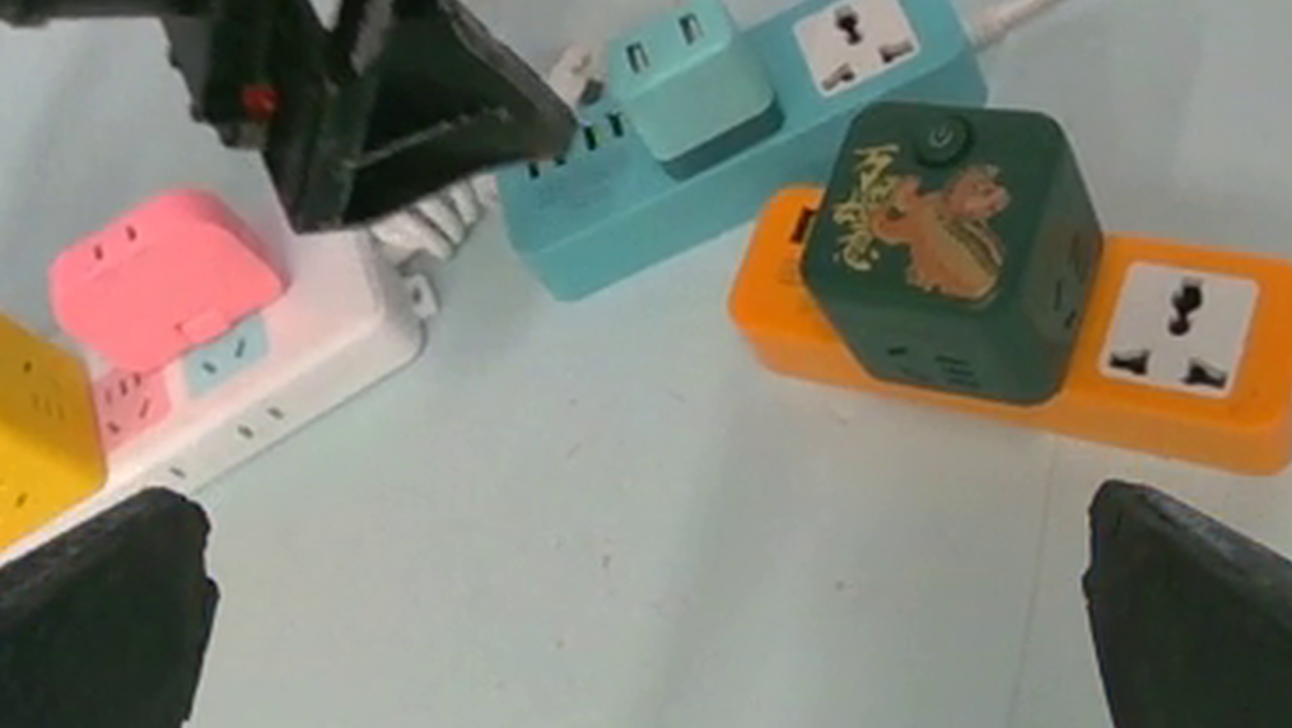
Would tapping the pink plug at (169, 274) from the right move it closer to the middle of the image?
no

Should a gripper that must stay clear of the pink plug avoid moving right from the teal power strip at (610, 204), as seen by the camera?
no

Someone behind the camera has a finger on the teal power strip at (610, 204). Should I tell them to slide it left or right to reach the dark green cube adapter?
right

